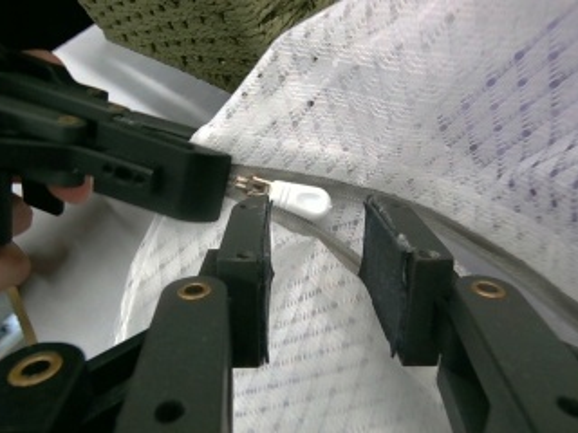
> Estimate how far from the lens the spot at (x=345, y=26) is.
0.123 m
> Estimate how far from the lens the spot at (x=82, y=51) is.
0.358 m
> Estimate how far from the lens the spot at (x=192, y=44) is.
0.221 m
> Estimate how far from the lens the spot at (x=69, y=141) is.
0.111 m
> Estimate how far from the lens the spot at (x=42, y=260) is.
0.207 m
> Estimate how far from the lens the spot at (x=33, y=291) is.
0.196 m
